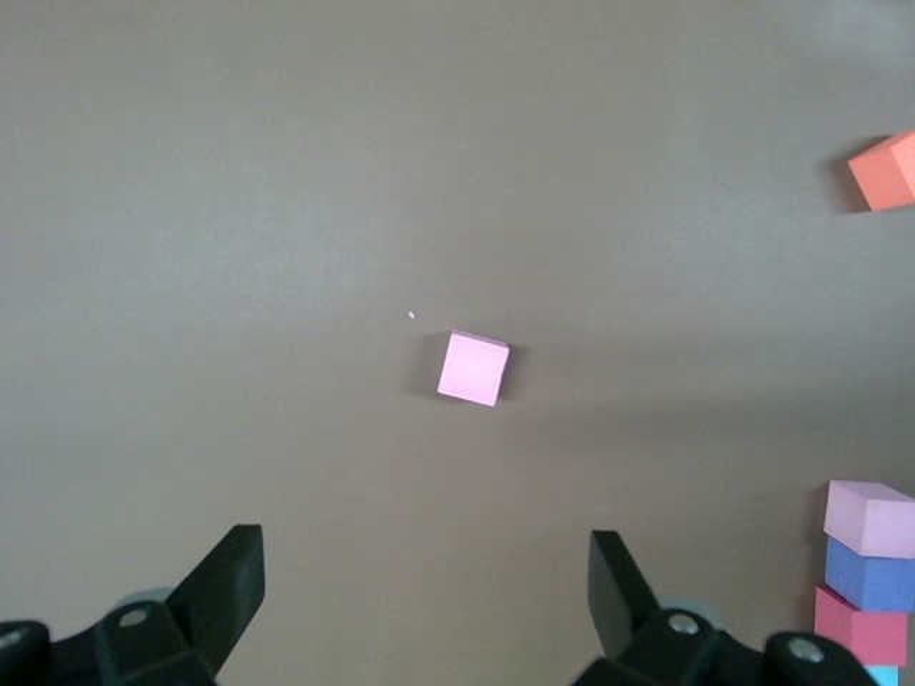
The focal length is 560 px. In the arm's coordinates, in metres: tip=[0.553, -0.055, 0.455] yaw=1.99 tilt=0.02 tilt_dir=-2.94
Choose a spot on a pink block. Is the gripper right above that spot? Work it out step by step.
Pink block: pixel (473, 369)
Going straight down, the gripper lands at: (451, 383)
Error right in the image ~ 0.024 m
Error up in the image ~ 0.014 m
Image right, in the arm's axes = (cos(yaw), sin(yaw)) = (cos(1.99), sin(1.99)) = (-0.407, 0.913)
Image up, in the arm's axes = (-sin(yaw), cos(yaw)) = (-0.913, -0.407)
Move = error right * image right + error up * image up = 0.024 * (-0.407, 0.913) + 0.014 * (-0.913, -0.407) = (-0.023, 0.016) m
New position = tip + move = (0.553, -0.055) + (-0.023, 0.016) = (0.530, -0.039) m
Length of the move = sqrt((-0.023)**2 + 0.016**2) = 0.028 m
Lined up (within 0.02 m)? 0.028 >= 0.02, so no
